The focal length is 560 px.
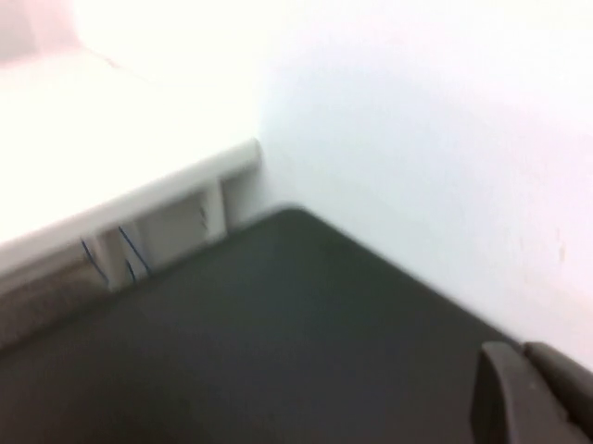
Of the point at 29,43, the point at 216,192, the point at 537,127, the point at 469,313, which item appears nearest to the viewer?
the point at 537,127

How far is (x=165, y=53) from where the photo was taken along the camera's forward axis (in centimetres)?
84.7

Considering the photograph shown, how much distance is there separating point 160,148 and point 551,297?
0.566 metres

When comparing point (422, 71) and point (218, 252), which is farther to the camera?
point (218, 252)

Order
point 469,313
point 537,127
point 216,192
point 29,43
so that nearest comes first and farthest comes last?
point 537,127 → point 469,313 → point 216,192 → point 29,43

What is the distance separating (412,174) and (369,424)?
0.806 ft

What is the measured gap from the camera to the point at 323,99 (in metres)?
0.617

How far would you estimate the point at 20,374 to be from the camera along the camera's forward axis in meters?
0.559

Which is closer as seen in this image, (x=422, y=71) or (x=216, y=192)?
(x=422, y=71)

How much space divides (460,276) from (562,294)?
10.4 cm

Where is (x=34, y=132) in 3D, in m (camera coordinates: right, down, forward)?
(-0.396, -0.149, 0.879)

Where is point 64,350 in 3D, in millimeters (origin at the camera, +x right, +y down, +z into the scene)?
(-232, 127, 584)

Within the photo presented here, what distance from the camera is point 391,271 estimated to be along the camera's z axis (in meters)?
0.676

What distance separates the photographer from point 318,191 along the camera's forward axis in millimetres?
700

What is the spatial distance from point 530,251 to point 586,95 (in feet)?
0.501

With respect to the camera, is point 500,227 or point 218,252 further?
point 218,252

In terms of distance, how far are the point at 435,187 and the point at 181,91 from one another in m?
0.471

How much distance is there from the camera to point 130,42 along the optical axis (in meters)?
0.915

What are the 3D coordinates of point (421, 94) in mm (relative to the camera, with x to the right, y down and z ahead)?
(120, -122, 513)

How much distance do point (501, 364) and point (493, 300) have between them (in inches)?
19.34

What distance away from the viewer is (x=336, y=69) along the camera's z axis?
0.580 m

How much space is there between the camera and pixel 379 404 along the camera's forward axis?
0.530m

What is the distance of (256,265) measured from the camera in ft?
2.254
